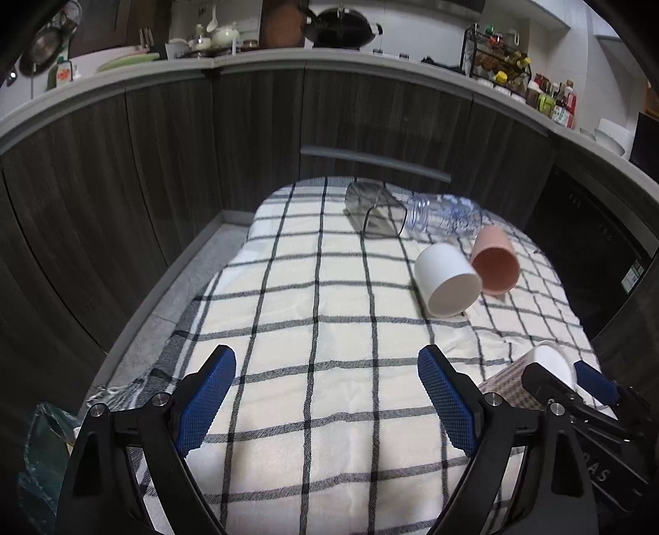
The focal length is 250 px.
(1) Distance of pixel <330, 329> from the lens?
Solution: Approx. 24.6 centimeters.
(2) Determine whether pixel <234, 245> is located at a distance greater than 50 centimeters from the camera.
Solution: Yes.
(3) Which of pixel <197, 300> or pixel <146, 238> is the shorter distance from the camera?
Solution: Pixel <197, 300>.
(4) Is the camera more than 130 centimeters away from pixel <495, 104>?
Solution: No.
